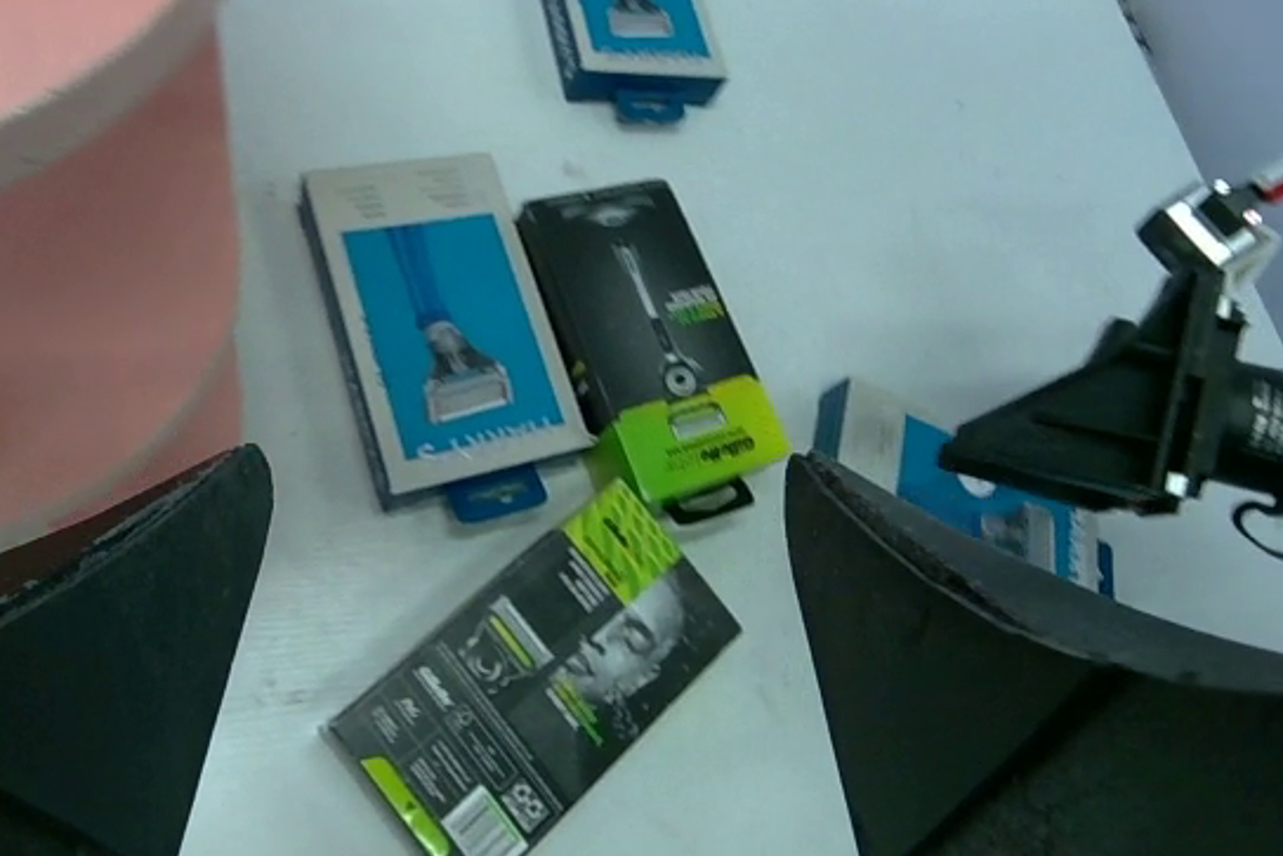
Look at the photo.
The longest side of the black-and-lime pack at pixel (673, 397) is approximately 19.4 centimetres.
